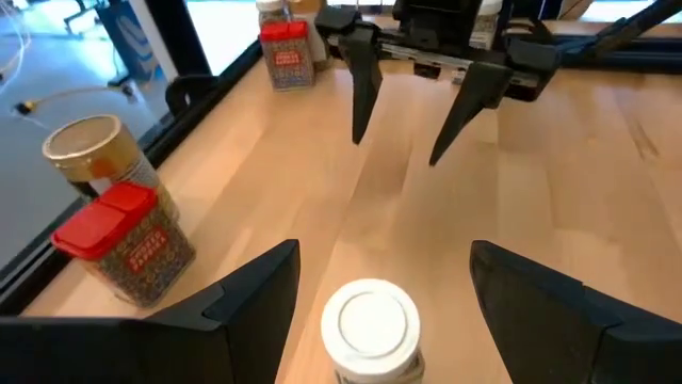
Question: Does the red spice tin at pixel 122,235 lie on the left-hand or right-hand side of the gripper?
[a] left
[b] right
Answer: a

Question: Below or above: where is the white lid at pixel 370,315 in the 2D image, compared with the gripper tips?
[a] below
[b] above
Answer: a

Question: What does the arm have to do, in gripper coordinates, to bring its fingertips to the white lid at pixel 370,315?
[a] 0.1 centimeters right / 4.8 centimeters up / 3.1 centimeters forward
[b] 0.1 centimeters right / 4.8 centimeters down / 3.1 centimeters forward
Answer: b

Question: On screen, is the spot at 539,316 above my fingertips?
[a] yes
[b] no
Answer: b

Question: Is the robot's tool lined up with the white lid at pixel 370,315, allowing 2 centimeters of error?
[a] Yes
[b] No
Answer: b

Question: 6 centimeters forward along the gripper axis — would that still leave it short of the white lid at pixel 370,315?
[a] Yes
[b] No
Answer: b

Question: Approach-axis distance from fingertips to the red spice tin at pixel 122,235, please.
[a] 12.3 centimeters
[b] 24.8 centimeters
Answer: a

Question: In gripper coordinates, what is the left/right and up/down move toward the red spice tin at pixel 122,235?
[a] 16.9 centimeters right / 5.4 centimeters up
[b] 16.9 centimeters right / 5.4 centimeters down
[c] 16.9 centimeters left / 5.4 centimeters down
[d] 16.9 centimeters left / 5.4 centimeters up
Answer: c

